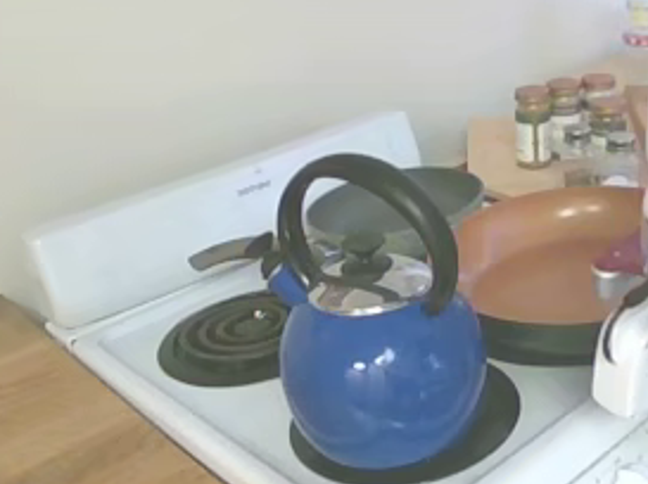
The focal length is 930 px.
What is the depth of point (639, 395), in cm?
63.1
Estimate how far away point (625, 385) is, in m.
0.624
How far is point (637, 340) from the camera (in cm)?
61.1
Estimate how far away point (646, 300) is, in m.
0.625
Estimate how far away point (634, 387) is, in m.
0.624
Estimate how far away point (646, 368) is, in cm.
62.5
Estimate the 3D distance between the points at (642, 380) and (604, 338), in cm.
3.8
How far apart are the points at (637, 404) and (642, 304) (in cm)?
7.0
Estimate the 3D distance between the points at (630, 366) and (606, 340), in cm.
2.3
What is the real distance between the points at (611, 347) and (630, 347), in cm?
1.2
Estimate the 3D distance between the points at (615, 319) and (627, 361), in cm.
3.3
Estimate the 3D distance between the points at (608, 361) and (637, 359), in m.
0.023
